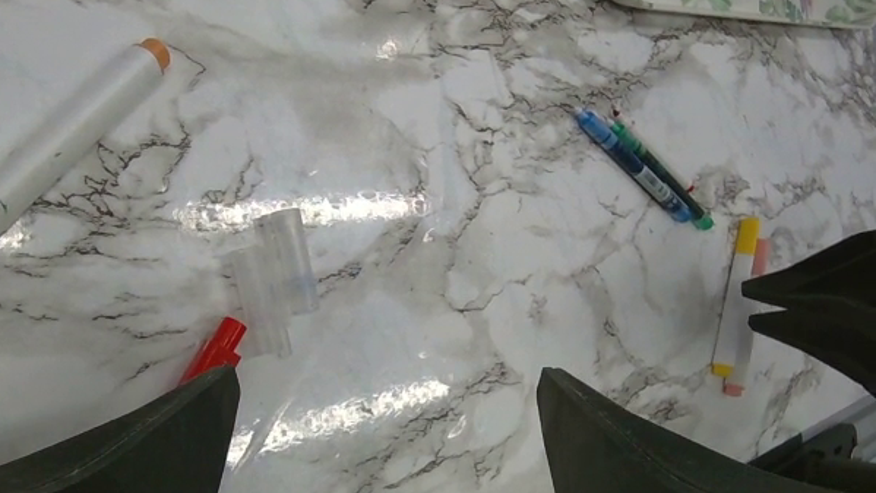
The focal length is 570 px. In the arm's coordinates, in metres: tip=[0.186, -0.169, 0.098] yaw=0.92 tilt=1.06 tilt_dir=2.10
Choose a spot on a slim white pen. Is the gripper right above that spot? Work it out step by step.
Slim white pen: at (75, 126)
Going straight down, the gripper lands at: (269, 371)
Offset right in the picture ~ -0.068 m
Offset up in the picture ~ 0.080 m
Picture right, in the arm's axes = (cos(yaw), sin(yaw)) = (cos(0.92), sin(0.92)) = (0.606, 0.796)
Picture up, in the arm's axes = (-sin(yaw), cos(yaw)) = (-0.796, 0.606)
Move = offset right * picture right + offset up * picture up = -0.068 * (0.606, 0.796) + 0.080 * (-0.796, 0.606) = (-0.105, -0.006) m
Target = tip + move = (0.186, -0.169) + (-0.105, -0.006) = (0.081, -0.175) m
Length of the move = sqrt((-0.105)**2 + (-0.006)**2) = 0.105 m
Lined up (within 0.02 m)? 0.105 >= 0.02, so no
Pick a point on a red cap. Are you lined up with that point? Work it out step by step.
Red cap: at (218, 353)
Going straight down, the gripper lands at: (269, 371)
Offset right in the picture ~ -0.023 m
Offset up in the picture ~ 0.007 m
Picture right, in the arm's axes = (cos(yaw), sin(yaw)) = (cos(0.92), sin(0.92)) = (0.606, 0.796)
Picture up, in the arm's axes = (-sin(yaw), cos(yaw)) = (-0.796, 0.606)
Move = offset right * picture right + offset up * picture up = -0.023 * (0.606, 0.796) + 0.007 * (-0.796, 0.606) = (-0.020, -0.014) m
Target = tip + move = (0.186, -0.169) + (-0.020, -0.014) = (0.166, -0.183) m
Length of the move = sqrt((-0.020)**2 + (-0.014)**2) = 0.024 m
Lined up (within 0.02 m)? 0.024 >= 0.02, so no
